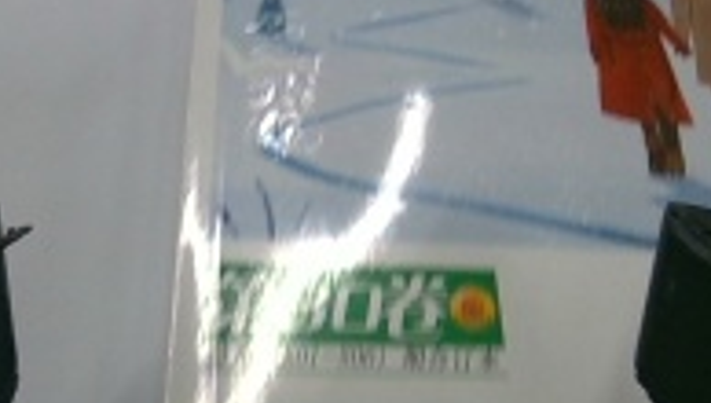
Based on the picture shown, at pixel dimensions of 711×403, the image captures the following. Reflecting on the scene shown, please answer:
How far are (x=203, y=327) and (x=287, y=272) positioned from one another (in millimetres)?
18

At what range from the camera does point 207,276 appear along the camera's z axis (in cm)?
14.1

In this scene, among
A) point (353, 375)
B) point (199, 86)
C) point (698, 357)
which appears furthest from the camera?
point (199, 86)

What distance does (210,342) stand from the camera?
136mm

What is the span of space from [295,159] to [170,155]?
0.026 m

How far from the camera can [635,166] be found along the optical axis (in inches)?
6.45

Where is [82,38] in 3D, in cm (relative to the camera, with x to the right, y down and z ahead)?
(-5.9, -3.5, 17.0)

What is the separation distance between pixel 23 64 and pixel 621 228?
12.5cm

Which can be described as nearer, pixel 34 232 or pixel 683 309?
pixel 683 309

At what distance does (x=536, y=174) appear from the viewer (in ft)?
0.526

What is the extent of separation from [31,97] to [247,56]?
0.150ft

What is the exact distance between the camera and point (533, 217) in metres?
0.155

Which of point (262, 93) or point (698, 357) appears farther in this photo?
point (262, 93)

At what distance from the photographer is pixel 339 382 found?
136 millimetres

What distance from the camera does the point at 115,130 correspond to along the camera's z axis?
0.522ft

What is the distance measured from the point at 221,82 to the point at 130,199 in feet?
0.101

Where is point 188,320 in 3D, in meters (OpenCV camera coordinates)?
(-0.030, 0.021, 0.137)

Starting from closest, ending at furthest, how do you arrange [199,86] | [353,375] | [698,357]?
[698,357], [353,375], [199,86]

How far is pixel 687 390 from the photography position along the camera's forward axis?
9.3cm

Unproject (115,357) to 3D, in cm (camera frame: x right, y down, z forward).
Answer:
(-4.2, 2.7, 13.6)

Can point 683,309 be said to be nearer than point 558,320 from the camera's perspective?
Yes

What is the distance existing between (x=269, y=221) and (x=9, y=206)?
51 mm

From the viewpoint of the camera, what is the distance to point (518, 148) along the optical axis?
16.3 cm
